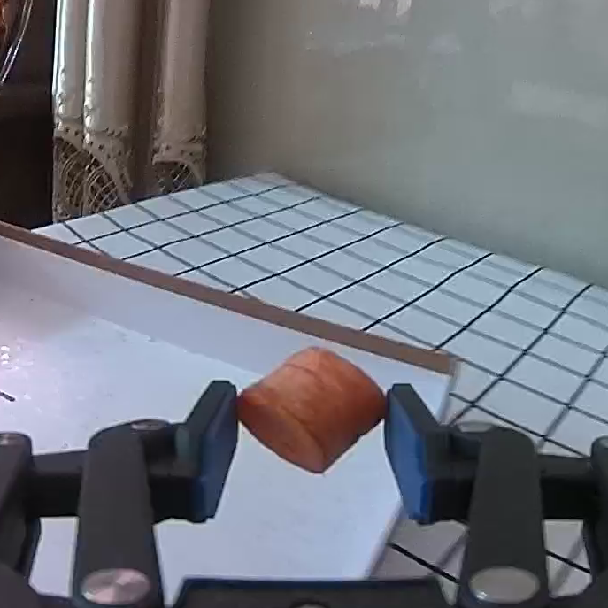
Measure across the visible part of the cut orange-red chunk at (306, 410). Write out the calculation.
Real span ≈ 2.4 cm
Edges: (266, 447), (355, 366)
Apparent span = √((355 - 266)² + (447 - 366)²) = 120 px
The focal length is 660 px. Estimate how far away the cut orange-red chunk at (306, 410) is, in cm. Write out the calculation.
Depth = focal length × real span / apparent span = 660 × 2.4 / 120 = 13.2 cm
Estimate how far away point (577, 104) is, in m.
0.529
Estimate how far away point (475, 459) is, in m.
0.094
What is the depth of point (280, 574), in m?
0.237
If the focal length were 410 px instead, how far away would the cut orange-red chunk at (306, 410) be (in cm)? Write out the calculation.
Depth = focal length × real span / apparent span = 410 × 2.4 / 120 = 8.2 cm
